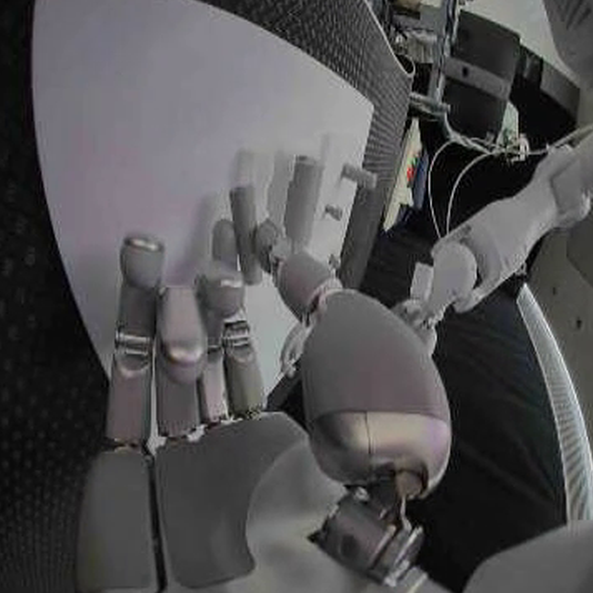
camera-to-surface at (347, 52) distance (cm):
18.9
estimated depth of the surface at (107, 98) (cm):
5.4
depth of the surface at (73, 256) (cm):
6.6
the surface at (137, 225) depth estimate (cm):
9.1
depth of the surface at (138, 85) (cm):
6.3
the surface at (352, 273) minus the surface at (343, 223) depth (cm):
25.1
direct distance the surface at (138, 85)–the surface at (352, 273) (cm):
58.9
